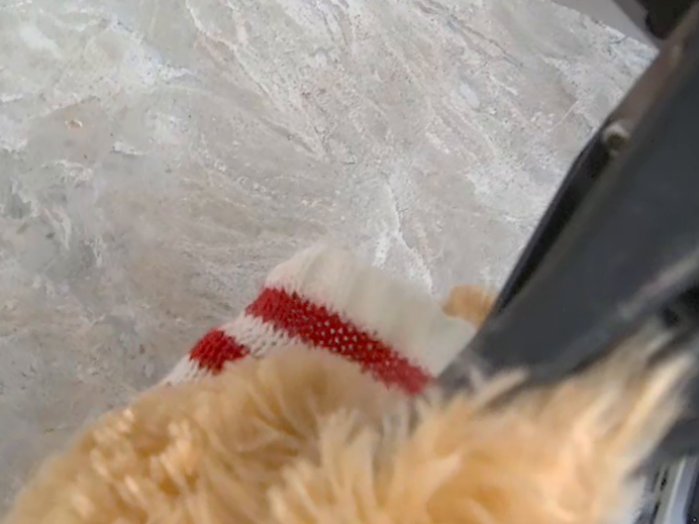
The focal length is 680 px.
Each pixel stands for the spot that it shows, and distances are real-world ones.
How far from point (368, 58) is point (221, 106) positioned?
0.12 m

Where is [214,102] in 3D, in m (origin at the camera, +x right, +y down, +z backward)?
(-0.100, -0.106, -0.476)

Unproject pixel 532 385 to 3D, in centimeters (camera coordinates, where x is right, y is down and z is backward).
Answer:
(1.8, 1.2, -7.2)

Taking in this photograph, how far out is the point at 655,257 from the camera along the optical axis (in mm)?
70

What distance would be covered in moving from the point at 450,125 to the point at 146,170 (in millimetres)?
221

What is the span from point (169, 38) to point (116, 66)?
1.88 inches

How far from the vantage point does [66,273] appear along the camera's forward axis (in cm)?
38.2

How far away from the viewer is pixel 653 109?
71mm

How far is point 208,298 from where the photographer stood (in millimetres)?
394

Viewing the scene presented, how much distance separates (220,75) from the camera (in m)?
0.49

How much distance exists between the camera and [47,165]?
41.9 centimetres

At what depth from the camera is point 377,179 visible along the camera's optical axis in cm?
46.8

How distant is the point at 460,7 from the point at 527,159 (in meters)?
0.15

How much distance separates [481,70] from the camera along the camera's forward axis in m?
0.55

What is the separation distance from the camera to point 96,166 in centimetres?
42.7

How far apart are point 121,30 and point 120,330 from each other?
0.24m

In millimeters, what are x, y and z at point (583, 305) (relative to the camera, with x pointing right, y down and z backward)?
(22, 4, -72)

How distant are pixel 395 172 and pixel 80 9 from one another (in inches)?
10.64
